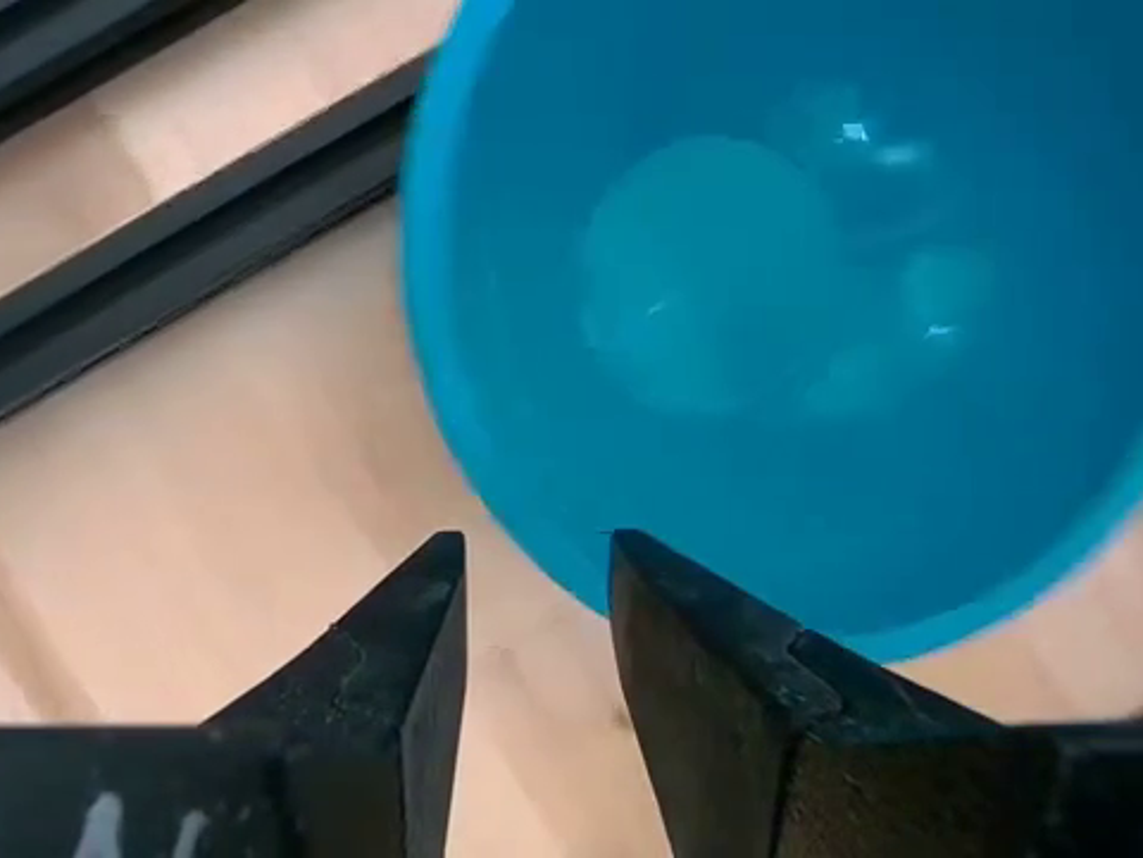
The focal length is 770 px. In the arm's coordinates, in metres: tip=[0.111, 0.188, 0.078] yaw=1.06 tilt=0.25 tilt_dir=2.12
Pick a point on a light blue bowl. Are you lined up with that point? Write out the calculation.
Light blue bowl: at (813, 239)
Spot straight below the gripper: (502, 521)
Gap right in the image ≈ 0.087 m
Gap up in the image ≈ 0.057 m
Image right, in the arm's axes = (cos(yaw), sin(yaw)) = (cos(1.06), sin(1.06)) = (0.489, 0.872)
Image up, in the arm's axes = (-sin(yaw), cos(yaw)) = (-0.872, 0.489)
Move = gap right × image right + gap up × image up = 0.087 × (0.489, 0.872) + 0.057 × (-0.872, 0.489) = (-0.007, 0.104) m
New position = tip + move = (0.111, 0.188) + (-0.007, 0.104) = (0.104, 0.292) m
Distance to move = √((-0.007)² + 0.104²) = 0.104 m
Lined up (within 0.02 m)? 0.104 ≥ 0.02, so no
